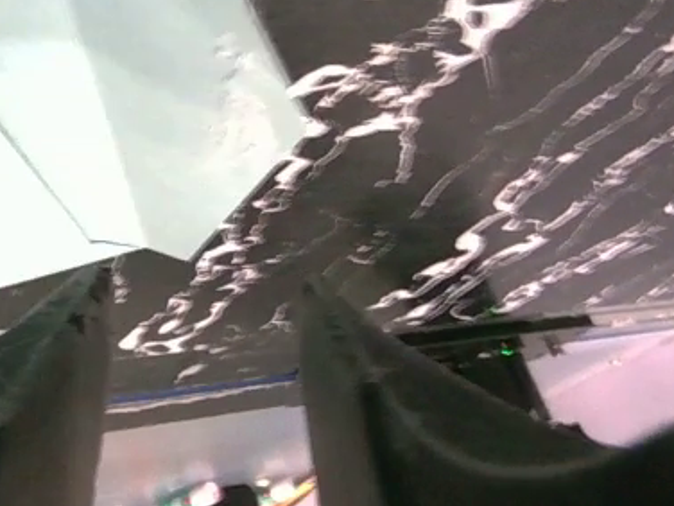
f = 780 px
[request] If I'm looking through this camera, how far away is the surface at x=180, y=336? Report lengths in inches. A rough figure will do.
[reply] approximately 15in
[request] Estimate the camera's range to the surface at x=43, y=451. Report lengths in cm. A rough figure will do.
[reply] approximately 8cm
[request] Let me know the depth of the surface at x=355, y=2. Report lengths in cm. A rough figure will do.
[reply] approximately 20cm
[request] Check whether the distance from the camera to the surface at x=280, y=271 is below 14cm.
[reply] no
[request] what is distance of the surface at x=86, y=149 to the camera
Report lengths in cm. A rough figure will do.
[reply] approximately 22cm
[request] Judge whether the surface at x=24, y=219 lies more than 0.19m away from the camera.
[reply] yes
